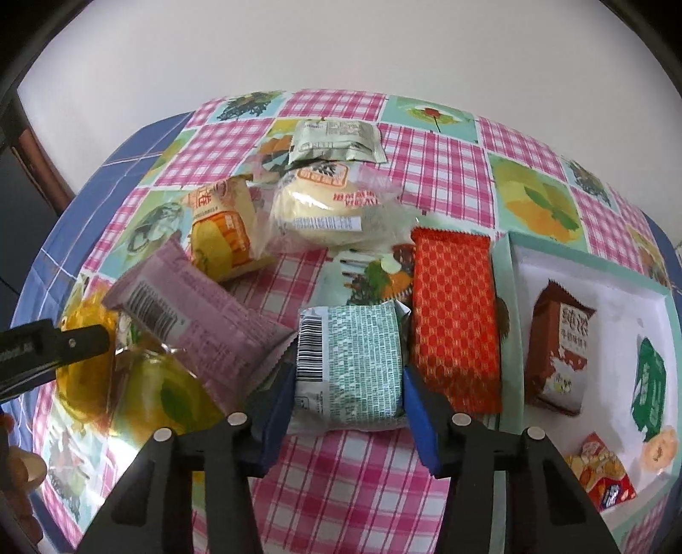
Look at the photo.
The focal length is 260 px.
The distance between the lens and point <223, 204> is 16 cm.
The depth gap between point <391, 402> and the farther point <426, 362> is 3 cm.
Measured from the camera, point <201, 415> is 13 cm away.
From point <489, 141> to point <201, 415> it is 37 cm.
